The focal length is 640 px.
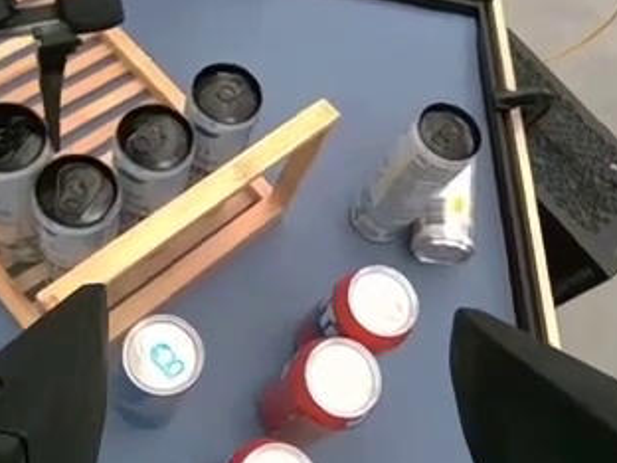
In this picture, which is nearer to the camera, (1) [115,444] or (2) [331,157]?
(1) [115,444]

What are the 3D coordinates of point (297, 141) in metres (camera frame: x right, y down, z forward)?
(-0.009, -0.064, 0.457)

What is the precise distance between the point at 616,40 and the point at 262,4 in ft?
6.186

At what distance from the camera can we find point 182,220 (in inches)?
15.77

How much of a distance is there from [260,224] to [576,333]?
4.221ft

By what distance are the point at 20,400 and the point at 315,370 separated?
14.89 inches

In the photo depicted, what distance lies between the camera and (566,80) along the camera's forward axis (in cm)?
207.2

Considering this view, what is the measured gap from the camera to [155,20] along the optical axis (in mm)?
680

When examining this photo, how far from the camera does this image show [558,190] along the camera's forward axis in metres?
1.103

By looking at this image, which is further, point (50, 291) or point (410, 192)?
point (410, 192)

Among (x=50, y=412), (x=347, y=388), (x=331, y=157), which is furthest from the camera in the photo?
(x=331, y=157)

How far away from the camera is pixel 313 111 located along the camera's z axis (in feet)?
1.551

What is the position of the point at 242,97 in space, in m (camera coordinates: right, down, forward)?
(-0.051, -0.100, 0.475)

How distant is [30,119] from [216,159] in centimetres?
14.0

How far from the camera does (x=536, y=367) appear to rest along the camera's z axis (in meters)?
0.089

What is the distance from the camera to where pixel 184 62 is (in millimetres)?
667

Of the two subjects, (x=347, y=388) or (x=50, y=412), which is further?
(x=347, y=388)

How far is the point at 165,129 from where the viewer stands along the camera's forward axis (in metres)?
0.441

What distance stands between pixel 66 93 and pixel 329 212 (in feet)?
0.933

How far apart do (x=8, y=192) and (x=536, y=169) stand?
0.910m

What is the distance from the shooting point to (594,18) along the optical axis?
88.90 inches

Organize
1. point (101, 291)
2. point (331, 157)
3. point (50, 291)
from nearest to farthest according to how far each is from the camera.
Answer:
point (101, 291) → point (50, 291) → point (331, 157)

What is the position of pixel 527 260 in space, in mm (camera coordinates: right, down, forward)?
(217, 29, 664)
